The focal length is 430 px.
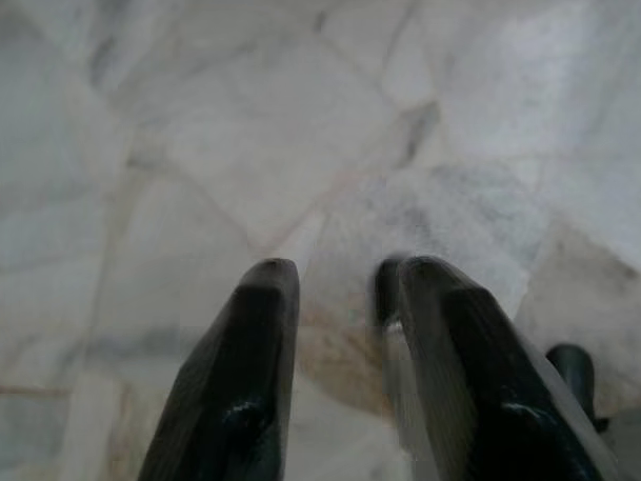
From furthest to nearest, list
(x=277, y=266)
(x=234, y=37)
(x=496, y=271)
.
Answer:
(x=234, y=37) → (x=496, y=271) → (x=277, y=266)

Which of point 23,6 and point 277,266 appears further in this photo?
point 23,6

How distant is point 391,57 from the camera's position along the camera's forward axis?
694 millimetres

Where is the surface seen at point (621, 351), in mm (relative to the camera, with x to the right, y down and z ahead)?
(430, 158, 600)

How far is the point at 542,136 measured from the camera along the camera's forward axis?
0.65 metres

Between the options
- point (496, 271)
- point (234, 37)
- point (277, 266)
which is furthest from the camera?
point (234, 37)

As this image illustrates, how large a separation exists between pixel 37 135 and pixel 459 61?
0.81 m

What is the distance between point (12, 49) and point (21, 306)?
1.722 ft

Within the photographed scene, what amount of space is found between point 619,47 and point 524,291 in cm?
41.3

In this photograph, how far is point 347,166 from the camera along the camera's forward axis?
0.68 metres

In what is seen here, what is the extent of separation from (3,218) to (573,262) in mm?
1018

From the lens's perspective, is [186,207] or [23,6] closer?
[186,207]

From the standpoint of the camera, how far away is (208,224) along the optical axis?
0.69 metres

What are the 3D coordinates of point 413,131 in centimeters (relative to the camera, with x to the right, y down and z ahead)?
(14.8, -17.5, 67.4)

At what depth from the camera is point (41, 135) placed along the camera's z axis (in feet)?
2.74

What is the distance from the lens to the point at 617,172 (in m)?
0.63

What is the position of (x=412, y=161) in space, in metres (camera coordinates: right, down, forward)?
(0.145, -0.125, 0.668)

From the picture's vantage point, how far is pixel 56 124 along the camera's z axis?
0.83 meters

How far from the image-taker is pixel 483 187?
0.65 meters

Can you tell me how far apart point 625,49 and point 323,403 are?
2.370 feet

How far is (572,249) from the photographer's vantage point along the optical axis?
0.62 metres

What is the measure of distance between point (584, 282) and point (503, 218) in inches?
5.78

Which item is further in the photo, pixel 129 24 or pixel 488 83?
pixel 129 24
